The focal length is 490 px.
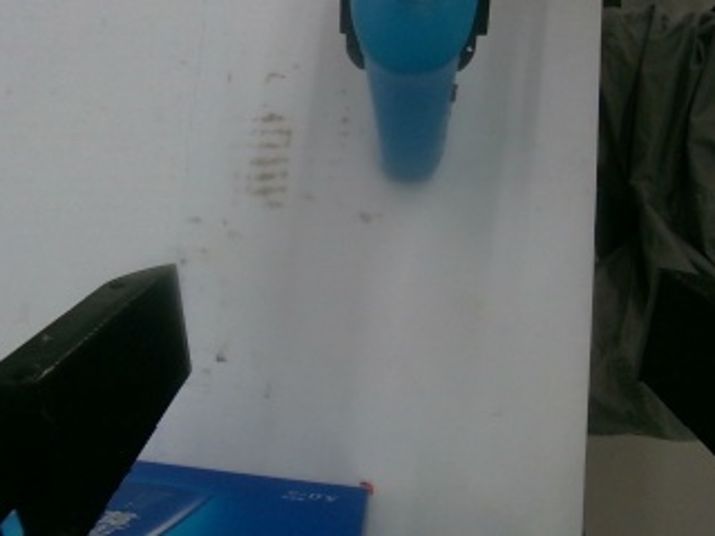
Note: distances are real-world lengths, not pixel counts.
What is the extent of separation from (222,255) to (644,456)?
1.007 meters

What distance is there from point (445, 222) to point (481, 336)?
0.084 meters

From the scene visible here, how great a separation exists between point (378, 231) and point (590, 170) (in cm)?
15.9

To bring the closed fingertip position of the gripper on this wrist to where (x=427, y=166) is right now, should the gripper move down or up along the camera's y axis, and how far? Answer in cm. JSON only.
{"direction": "up", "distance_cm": 7.6}

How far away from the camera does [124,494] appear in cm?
27.8

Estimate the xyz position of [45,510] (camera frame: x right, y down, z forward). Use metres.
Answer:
(-0.041, 0.032, 0.064)

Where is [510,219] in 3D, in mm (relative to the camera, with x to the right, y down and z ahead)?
(109, -34, 345)

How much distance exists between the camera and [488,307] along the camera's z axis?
1.114ft

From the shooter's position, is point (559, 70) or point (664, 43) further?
point (664, 43)

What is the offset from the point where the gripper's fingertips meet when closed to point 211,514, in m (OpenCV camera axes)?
(-0.091, 0.128, 0.152)

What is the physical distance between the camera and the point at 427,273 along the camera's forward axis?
34.5cm

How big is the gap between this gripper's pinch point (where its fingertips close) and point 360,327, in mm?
233

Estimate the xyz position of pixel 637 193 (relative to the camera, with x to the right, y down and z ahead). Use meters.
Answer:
(0.268, -0.072, 0.459)

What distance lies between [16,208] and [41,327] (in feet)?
0.308

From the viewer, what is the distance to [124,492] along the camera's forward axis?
28.3cm

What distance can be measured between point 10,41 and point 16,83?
3.7 centimetres

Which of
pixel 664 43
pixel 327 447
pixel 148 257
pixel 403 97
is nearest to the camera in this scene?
pixel 403 97

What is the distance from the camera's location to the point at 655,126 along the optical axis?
1.501 feet

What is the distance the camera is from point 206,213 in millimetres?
361

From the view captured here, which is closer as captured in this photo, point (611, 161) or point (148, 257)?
point (148, 257)

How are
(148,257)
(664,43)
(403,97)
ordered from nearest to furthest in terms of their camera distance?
(403,97), (148,257), (664,43)

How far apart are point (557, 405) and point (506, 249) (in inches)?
4.45

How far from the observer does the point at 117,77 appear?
1.239ft

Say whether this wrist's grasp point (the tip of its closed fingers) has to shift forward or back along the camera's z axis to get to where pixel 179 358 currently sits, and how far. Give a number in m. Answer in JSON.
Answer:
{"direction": "back", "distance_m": 0.020}

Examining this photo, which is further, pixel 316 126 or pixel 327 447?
pixel 316 126

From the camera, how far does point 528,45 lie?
359 millimetres

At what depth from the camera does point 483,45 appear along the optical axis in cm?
36.1
